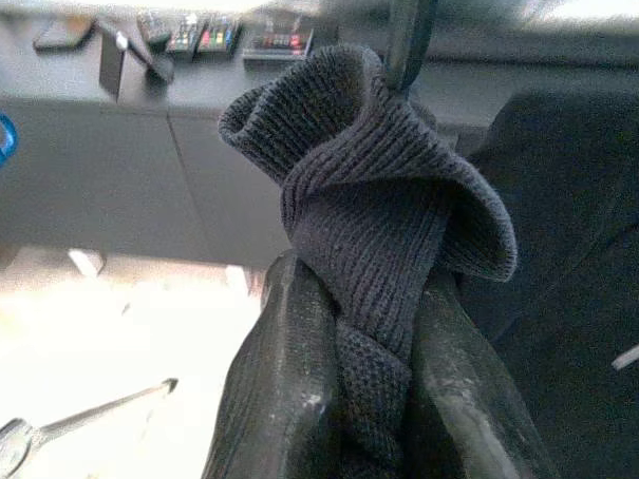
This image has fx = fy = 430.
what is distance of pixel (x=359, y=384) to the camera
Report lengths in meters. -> ~0.059 m
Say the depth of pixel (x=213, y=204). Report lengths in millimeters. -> ~613 mm
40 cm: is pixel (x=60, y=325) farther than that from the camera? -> yes
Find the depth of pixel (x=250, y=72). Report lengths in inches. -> ~22.2 in
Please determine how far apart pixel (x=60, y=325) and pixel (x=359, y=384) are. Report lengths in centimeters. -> ~101.8 cm
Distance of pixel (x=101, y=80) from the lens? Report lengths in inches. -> ~22.2 in
